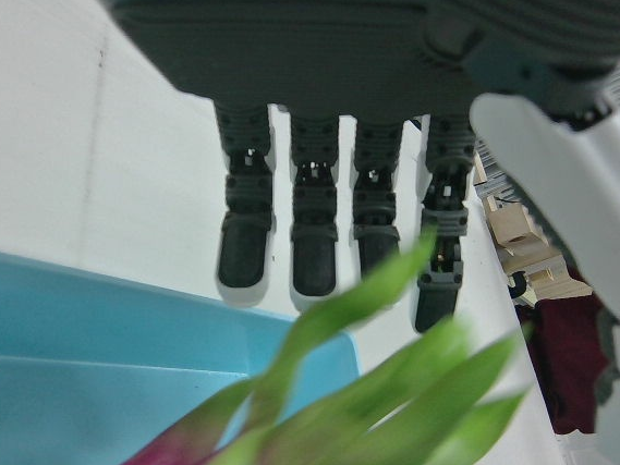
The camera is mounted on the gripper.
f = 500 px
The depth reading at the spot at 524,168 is 8.1 cm.
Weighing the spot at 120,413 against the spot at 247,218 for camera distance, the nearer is the spot at 247,218.
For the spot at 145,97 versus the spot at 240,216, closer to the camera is the spot at 240,216.
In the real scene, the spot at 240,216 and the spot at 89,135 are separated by 27.4 cm, point to point.
